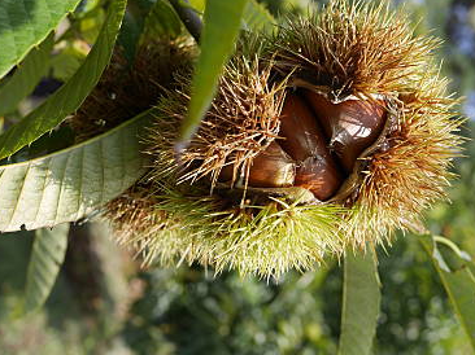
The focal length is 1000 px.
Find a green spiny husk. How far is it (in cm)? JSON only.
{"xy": [253, 125], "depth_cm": 25.3}
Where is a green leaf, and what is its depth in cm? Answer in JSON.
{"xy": [65, 91], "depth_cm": 24.8}
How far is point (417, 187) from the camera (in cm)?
27.4
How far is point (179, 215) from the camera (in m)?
0.262
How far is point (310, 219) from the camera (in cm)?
26.0
